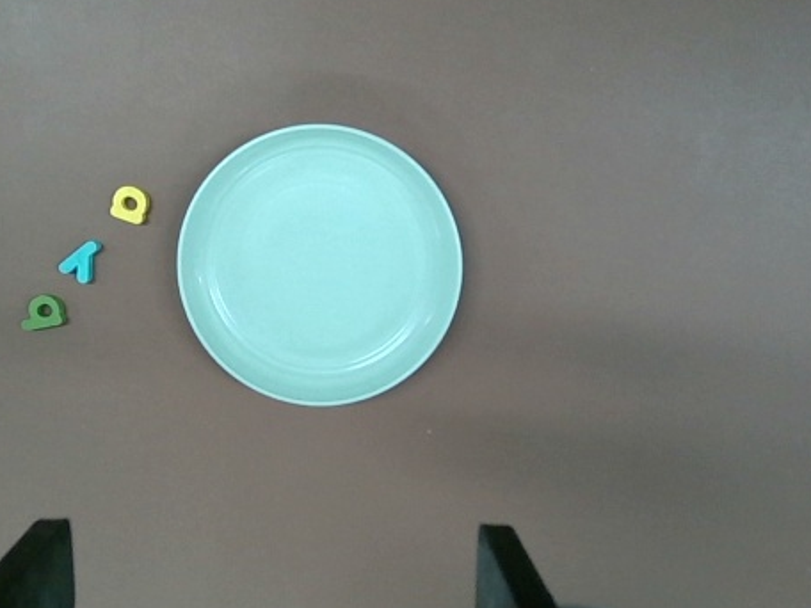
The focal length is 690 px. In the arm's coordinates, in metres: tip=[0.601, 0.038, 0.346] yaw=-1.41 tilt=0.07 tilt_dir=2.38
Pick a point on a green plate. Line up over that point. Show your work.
Green plate: at (317, 262)
Going straight down, the gripper lands at: (334, 295)
Error right in the image ≈ -0.011 m
Error up in the image ≈ 0.024 m
Image right, in the arm's axes = (cos(yaw), sin(yaw)) = (cos(-1.41), sin(-1.41)) = (0.160, -0.987)
Image up, in the arm's axes = (-sin(yaw), cos(yaw)) = (0.987, 0.160)
Move = error right * image right + error up * image up = -0.011 * (0.160, -0.987) + 0.024 * (0.987, 0.160) = (0.022, 0.015) m
Goal = tip + move = (0.601, 0.038) + (0.022, 0.015) = (0.623, 0.053) m
Distance to move = sqrt(0.022^2 + 0.015^2) = 0.027 m
Lined up before the move (within 0.02 m)? 0.027 >= 0.02, so no
